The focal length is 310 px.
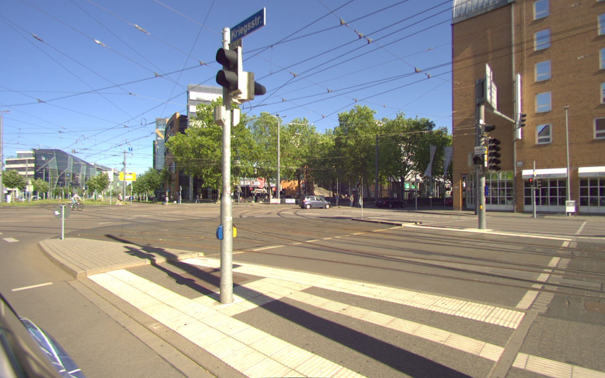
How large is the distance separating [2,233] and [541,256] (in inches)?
713

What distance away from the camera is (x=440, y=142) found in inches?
2154

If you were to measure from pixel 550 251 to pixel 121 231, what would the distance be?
1447 centimetres

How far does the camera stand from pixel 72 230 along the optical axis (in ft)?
44.5

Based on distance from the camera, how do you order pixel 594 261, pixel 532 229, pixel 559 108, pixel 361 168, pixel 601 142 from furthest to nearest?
pixel 361 168
pixel 559 108
pixel 601 142
pixel 532 229
pixel 594 261

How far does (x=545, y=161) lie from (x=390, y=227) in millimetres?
22260

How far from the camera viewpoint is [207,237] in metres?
11.1

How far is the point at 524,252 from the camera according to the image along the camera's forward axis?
26.2 feet

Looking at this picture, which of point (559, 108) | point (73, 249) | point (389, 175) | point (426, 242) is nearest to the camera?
point (73, 249)

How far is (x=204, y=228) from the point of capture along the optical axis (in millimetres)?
14133

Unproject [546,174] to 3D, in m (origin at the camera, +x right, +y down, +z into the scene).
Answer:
(21.61, -1.18, 27.34)

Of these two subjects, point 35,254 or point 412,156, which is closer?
point 35,254

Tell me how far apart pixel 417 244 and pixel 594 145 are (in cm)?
2676

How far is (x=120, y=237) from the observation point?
10.9 metres

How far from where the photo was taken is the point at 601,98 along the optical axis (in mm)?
25285

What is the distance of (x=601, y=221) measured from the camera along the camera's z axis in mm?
22068

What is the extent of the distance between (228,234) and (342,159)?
57.9 metres

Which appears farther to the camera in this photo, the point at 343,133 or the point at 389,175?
the point at 343,133

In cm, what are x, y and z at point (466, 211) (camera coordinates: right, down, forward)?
(1769, 239, 3293)

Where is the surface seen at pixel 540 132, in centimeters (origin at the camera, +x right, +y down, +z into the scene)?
(2162, -478, 2805)

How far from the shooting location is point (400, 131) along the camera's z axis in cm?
6366

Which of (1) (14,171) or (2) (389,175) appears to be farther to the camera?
(1) (14,171)

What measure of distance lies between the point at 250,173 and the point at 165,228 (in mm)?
49670
